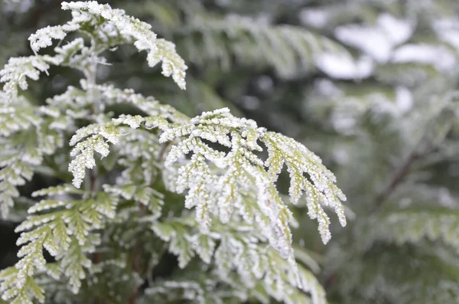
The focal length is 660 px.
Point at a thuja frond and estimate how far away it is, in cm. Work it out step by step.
Pixel: (254, 43)
Opposite edges: (183, 35), (346, 52)
Size in pixels = √((346 − 183)² + (52 − 35)²) = 164 px
Real size ≈ 13.5 cm
Depth = focal length × real size ÷ size in pixels = 660 × 13.5 ÷ 164 = 54.3 cm
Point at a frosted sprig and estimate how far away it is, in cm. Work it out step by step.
Pixel: (250, 172)
Opposite edges: (161, 134), (343, 217)
Size in pixels = √((343 − 161)² + (217 − 134)²) = 200 px
Real size ≈ 10.3 cm
Depth = focal length × real size ÷ size in pixels = 660 × 10.3 ÷ 200 = 34.0 cm
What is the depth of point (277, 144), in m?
0.347
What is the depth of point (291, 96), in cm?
70.1
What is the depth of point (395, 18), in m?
0.715
